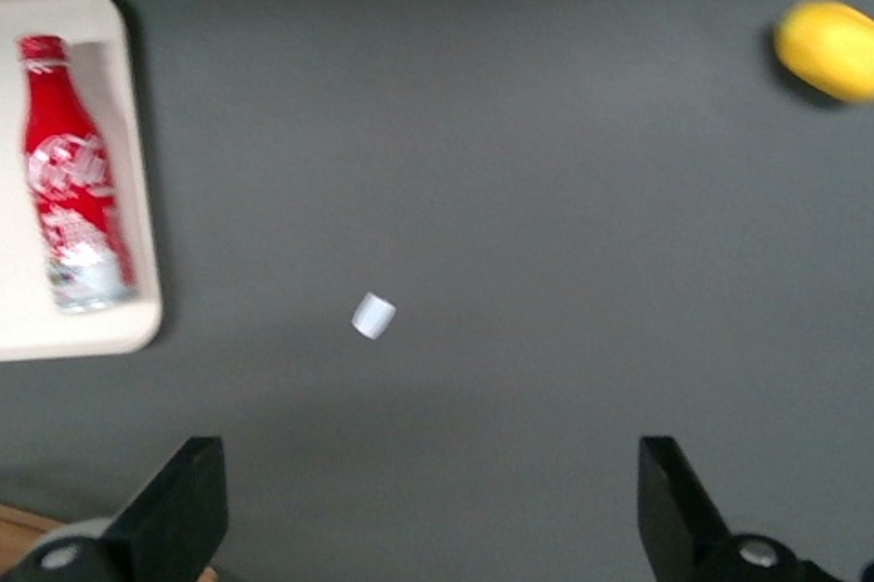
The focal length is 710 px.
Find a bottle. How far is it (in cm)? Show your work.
Position in the image: (68, 176)
Opposite edges: (39, 35), (96, 308)
Size in the image = sqrt((96 - 39)^2 + (308 - 35)^2) = 279 px
Physical size ≈ 19.5 cm
Distance from the camera = focal length * physical size / size in the image = 710 * 19.5 / 279 = 49.6 cm
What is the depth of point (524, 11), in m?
0.50
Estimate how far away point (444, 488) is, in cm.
53.3
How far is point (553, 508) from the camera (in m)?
0.53
